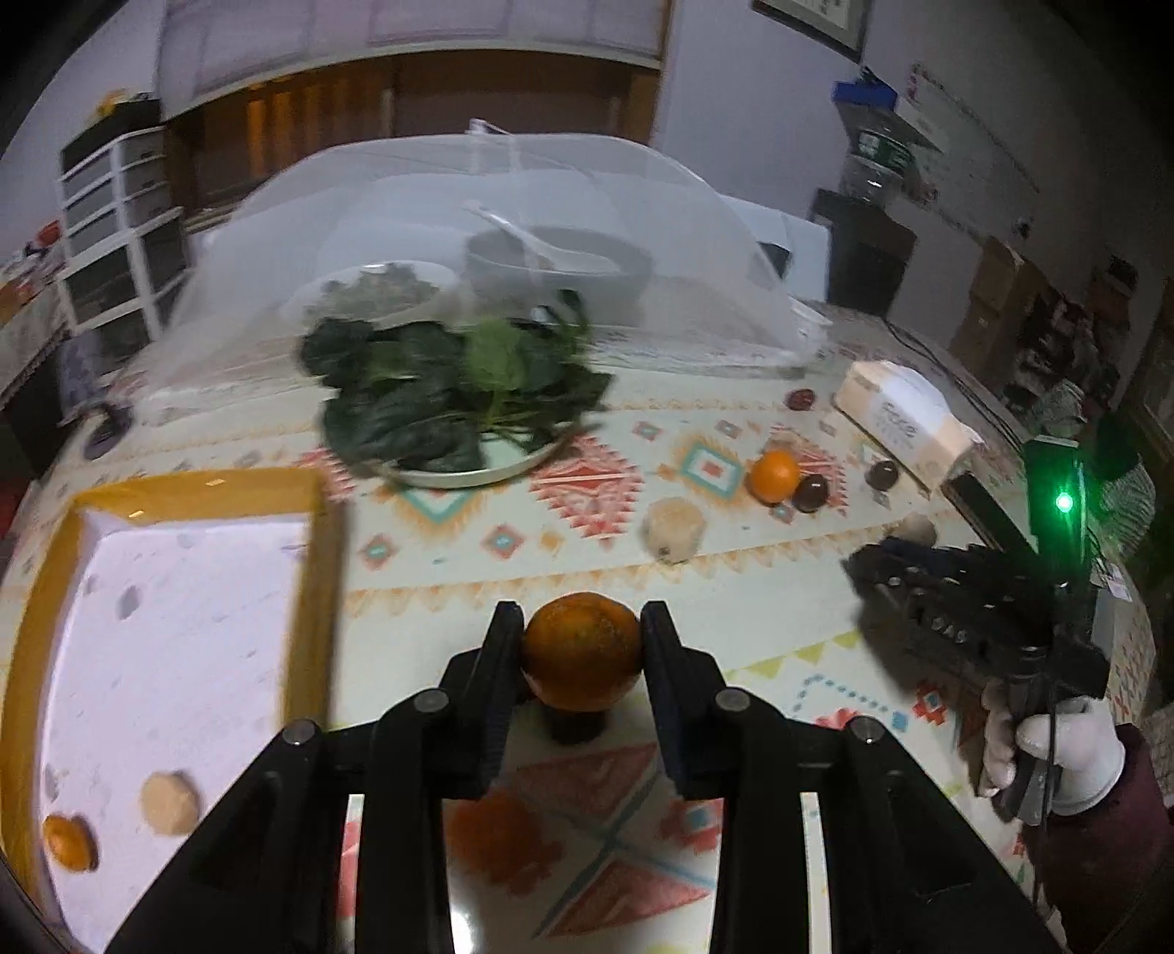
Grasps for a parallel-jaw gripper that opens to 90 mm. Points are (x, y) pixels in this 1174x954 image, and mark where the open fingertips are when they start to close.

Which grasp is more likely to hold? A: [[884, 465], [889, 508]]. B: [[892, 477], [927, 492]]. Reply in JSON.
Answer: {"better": "A", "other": "misses"}

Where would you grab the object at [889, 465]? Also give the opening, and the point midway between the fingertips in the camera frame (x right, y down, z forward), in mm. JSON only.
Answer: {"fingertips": [[860, 473], [900, 489]], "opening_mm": 45, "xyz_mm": [251, -14, 319]}

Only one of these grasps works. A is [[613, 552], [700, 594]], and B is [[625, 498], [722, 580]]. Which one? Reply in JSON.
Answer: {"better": "B", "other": "misses"}

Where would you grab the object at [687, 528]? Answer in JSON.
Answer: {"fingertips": [[629, 521], [712, 556]]}

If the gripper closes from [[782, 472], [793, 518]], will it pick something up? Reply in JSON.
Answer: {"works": true}

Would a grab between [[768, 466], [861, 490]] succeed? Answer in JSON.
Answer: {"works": false, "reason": "slips"}

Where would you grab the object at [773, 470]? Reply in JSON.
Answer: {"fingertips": [[737, 478], [832, 502]]}

